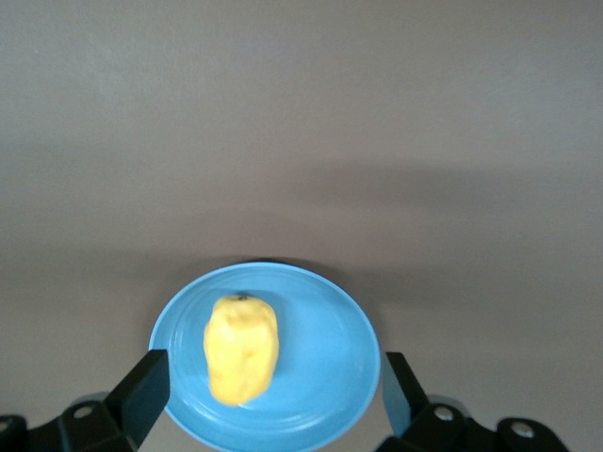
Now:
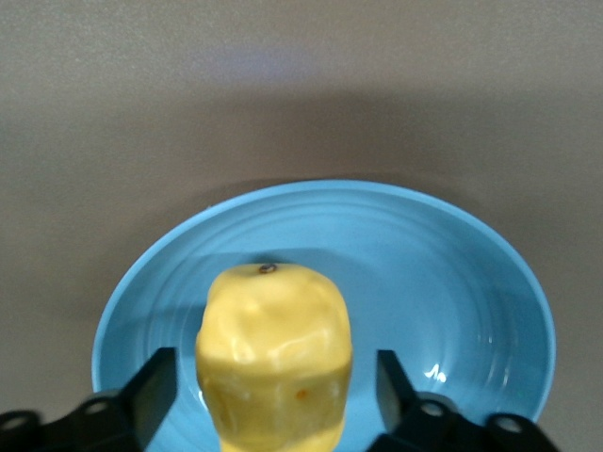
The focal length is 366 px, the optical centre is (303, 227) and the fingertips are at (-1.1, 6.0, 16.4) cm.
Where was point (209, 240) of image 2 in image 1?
[216, 281]
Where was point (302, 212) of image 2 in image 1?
[261, 273]
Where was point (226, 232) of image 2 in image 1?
[225, 278]
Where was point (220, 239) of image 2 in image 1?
[221, 282]
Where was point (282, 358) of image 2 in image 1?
[243, 337]
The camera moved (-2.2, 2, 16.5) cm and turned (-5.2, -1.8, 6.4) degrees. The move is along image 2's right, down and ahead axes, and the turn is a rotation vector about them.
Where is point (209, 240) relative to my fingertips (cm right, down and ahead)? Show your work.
Same point in image 1: (216, 281)
Lens distortion: small
Without the rotation = (216, 281) rotated by (5.2, 1.8, -6.4) degrees = (233, 256)
Shift in x = 233 - 209 = 24 px
Pixels from centre = 233 - 303 = -70 px
Depth = (focal length * move right - pixels from centre * move ahead) / shift = (366 * (-2.2) - (-70) * 16.5) / 24 = (-805.2 - (-1155)) / 24 = 349.8 / 24 = 14.6 cm
Right of the camera = (x - centre x) * depth / focal length = (209 - 303) * 14.6 / 366 = -3.7 cm
Down from the camera = (y - centre y) * depth / focal length = (240 - 227) * 14.6 / 366 = 0.5 cm
From the fingertips = (right, down, depth) - fingertips = (-3.7, 0.5, 14.6) - (-1.1, 6.0, 16.4) = (-2.6, -5.5, -1.8) cm
Between the fingers? no
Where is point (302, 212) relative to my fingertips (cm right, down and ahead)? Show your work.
Same point in image 1: (261, 273)
Lens distortion: small
Without the rotation = (261, 273) rotated by (5.2, 1.8, -6.4) degrees = (276, 243)
Shift in y = 243 - 212 = 31 px
Pixels from centre = 243 - 227 = 16 px
Depth = (focal length * move down - pixels from centre * move ahead) / shift = (366 * 2 - 16 * 16.5) / 31 = (732 - 264) / 31 = 468 / 31 = 15.1 cm
Right of the camera = (x - centre x) * depth / focal length = (302 - 303) * 15.1 / 366 = 0.0 cm
Down from the camera = (y - centre y) * depth / focal length = (212 - 227) * 15.1 / 366 = -0.6 cm
From the fingertips = (right, down, depth) - fingertips = (0.0, -0.6, 15.1) - (-1.1, 6.0, 16.4) = (1.1, -6.6, -1.3) cm
Between the fingers? no
